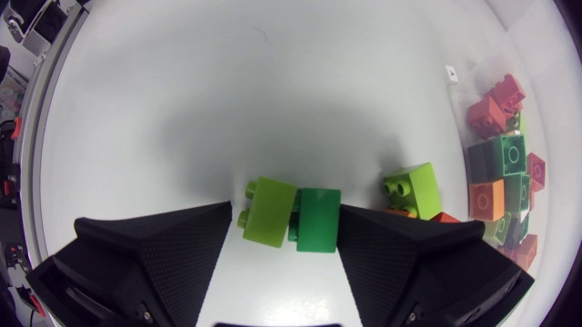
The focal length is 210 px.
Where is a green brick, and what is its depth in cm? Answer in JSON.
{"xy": [264, 221], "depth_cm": 9.7}
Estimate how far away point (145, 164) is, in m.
0.127
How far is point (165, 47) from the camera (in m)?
0.144
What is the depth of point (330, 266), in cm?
11.7
